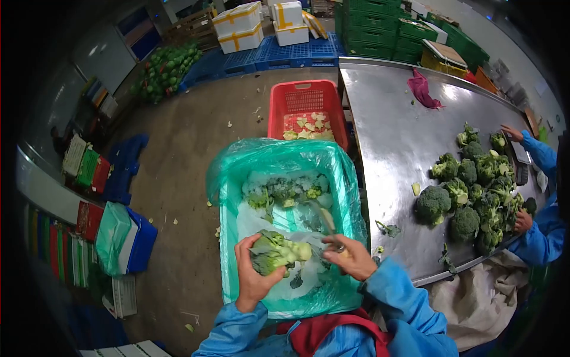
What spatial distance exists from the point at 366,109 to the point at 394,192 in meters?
0.38

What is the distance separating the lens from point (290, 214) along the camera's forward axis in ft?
2.43

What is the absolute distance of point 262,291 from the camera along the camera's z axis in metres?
0.28

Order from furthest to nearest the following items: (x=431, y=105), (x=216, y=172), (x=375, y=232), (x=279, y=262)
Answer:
(x=431, y=105) > (x=216, y=172) > (x=375, y=232) > (x=279, y=262)

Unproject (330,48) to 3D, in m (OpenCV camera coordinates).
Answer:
(0.456, -1.654, 1.882)

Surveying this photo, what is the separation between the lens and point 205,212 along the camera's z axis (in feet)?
4.48

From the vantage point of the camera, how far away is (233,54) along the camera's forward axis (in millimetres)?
2088

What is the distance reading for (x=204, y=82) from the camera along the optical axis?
2.06 m

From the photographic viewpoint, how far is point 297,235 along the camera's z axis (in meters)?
0.63

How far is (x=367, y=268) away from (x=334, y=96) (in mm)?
991

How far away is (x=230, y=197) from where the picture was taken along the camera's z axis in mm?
592

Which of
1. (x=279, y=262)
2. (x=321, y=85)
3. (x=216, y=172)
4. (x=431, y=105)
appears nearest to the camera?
(x=279, y=262)

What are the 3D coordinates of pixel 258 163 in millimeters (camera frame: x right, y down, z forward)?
(-123, -45, 610)

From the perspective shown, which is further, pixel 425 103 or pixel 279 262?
pixel 425 103

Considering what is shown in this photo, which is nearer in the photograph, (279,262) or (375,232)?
(279,262)

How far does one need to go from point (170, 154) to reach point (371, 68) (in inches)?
78.45

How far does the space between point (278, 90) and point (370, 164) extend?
2.688 ft

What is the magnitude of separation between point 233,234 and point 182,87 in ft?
8.77

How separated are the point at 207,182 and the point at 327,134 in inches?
34.14

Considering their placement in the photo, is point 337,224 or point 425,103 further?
point 425,103

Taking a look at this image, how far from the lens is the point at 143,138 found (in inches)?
75.04

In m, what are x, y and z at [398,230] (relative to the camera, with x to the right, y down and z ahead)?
(0.340, 0.174, 0.507)

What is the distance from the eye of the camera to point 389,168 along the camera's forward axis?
59.8 centimetres
